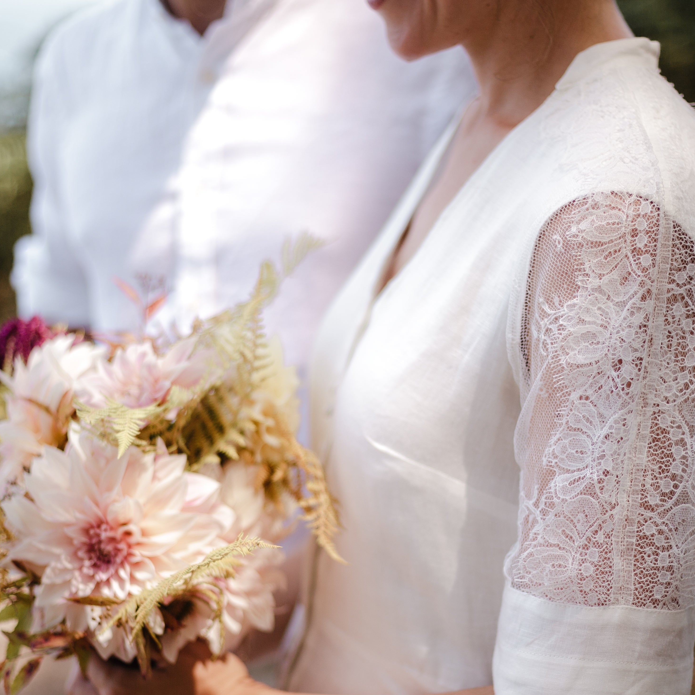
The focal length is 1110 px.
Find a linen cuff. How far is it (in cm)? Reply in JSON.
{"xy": [592, 660], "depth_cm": 60.6}
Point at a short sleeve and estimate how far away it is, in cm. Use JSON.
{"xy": [620, 464], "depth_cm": 59.1}
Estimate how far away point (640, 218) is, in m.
0.592
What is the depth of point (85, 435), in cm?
69.8
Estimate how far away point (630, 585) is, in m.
0.601
